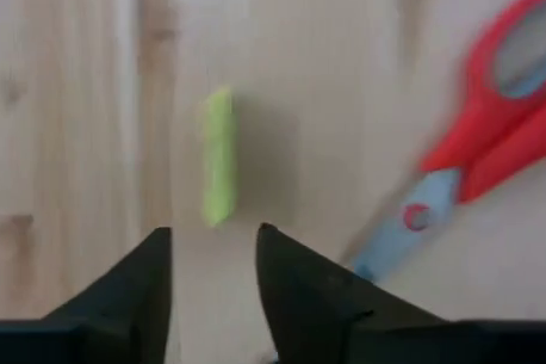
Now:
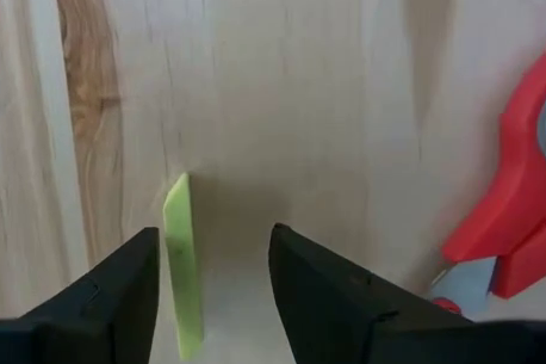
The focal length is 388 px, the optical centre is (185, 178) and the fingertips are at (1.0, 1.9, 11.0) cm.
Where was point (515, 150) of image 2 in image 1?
[477, 90]
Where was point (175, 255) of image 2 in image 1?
[212, 150]
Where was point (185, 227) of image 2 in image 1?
[221, 128]
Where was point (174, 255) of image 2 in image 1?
[211, 150]
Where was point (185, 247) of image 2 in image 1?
[220, 144]
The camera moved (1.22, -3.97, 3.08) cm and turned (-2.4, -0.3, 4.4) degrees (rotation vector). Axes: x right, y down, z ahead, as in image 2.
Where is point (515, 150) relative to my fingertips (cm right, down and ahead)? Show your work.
Same point in image 1: (477, 90)
Lens distortion: small
Without the rotation = (477, 90) rotated by (2.4, 0.3, -4.4) degrees = (475, 50)
Disparity in y = 50 − 150 = -100 px
Pixels from centre = 50 − 178 = -128 px
Depth = (focal length × move down − pixels from centre × move ahead) ÷ disparity = (388 × (-3.97) − (-128) × 3.08) ÷ (-100) = (-1540.36 − (-394.24)) ÷ (-100) = -1146.12 ÷ (-100) = 11.5 cm
Right of the camera ≈ 10.0 cm
Down from the camera ≈ -0.8 cm
From the fingertips = (right, down, depth) − fingertips = (10.0, -0.8, 11.5) − (1.0, 1.9, 11.0) = (9.0, -2.7, 0.5) cm
Would closing now pinch that exact spot? no
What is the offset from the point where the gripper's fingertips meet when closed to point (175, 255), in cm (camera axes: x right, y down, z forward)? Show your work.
Same point in image 1: (212, 150)
Lens distortion: small
Without the rotation = (212, 150) rotated by (2.4, 0.3, -4.4) degrees = (211, 132)
Disparity in y = 132 − 255 = -123 px
Pixels from centre = 132 − 178 = -46 px
Depth = (focal length × move down − pixels from centre × move ahead) ÷ disparity = (388 × (-3.97) − (-46) × 3.08) ÷ (-123) = (-1540.36 − (-141.68)) ÷ (-123) = -1398.68 ÷ (-123) = 11.4 cm
Right of the camera = (x − centre x) × depth ÷ focal length = (175 − 185) × 11.4 ÷ 388 = -0.3 cm
Down from the camera = (y − centre y) × depth ÷ focal length = (255 − 178) × 11.4 ÷ 388 = 2.3 cm
From the fingertips = (right, down, depth) − fingertips = (-0.3, 2.3, 11.4) − (1.0, 1.9, 11.0) = (-1.3, 0.4, 0.4) cm
Would closing now pinch that exact spot? yes
